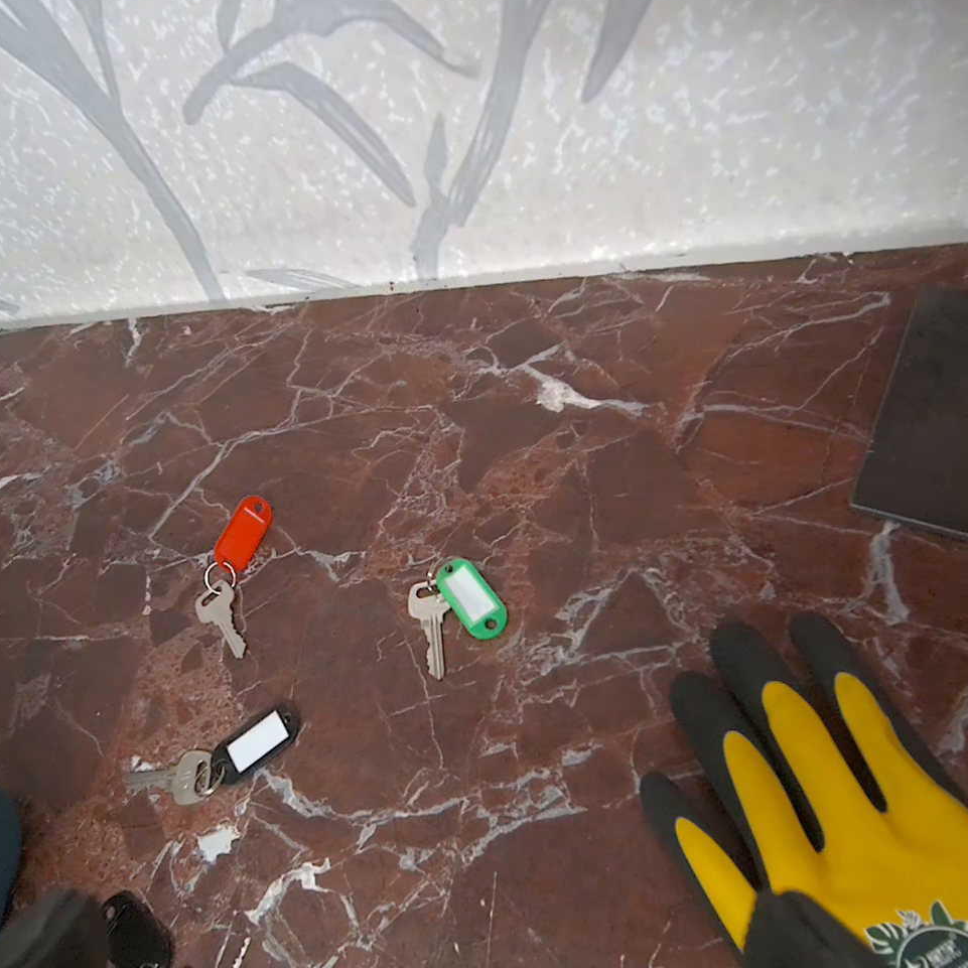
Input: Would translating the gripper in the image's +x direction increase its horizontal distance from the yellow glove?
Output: nope
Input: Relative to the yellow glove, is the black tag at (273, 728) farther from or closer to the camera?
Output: farther
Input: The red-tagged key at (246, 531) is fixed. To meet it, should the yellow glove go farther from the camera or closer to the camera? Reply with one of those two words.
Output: farther
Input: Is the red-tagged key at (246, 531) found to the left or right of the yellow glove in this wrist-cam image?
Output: left
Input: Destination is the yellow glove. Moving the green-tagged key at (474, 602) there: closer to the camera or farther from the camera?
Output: closer
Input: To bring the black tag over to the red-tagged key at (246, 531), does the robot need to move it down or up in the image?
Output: up
